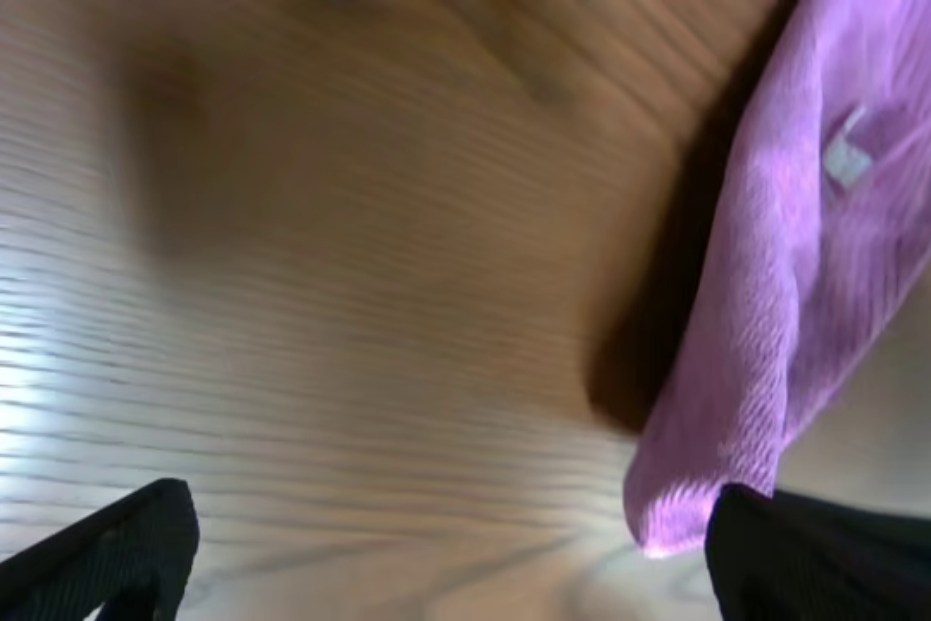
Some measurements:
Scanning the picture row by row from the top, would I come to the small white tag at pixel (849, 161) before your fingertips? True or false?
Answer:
True.
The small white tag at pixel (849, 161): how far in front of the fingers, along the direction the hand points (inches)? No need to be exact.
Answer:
The small white tag at pixel (849, 161) is 8 inches ahead.
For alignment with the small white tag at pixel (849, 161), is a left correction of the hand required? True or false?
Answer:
False.
